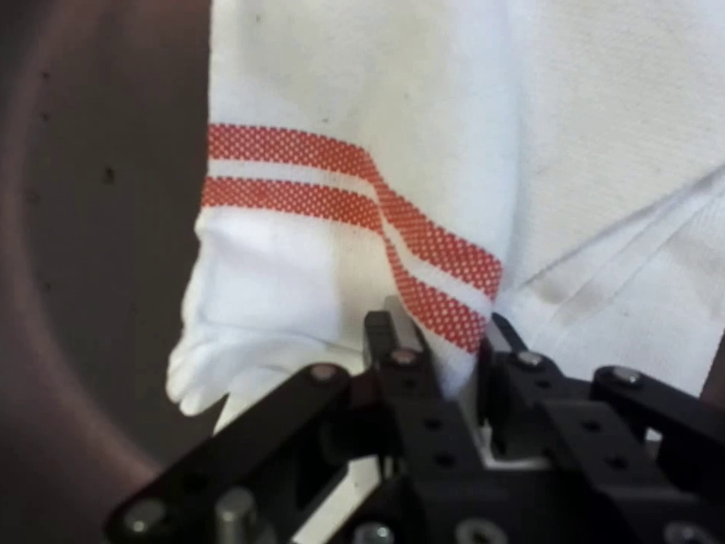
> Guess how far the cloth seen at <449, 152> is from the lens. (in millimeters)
145 millimeters
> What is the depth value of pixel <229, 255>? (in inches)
6.6 inches
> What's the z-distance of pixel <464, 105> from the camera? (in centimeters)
14.4 centimeters
